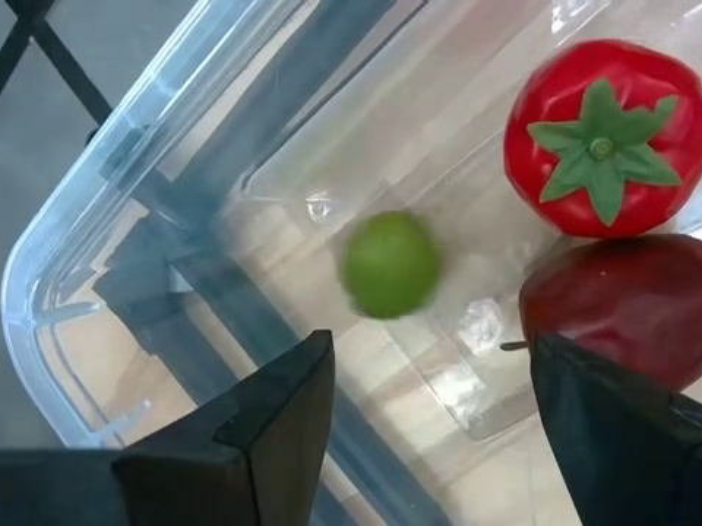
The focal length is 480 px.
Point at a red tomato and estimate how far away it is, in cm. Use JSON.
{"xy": [607, 138], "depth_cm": 15.0}
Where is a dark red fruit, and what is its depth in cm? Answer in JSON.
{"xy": [633, 304], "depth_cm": 15.7}
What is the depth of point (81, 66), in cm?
132.4
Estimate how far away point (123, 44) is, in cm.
126.1
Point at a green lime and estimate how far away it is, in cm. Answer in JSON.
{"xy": [391, 263], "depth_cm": 21.0}
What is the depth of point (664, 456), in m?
0.062
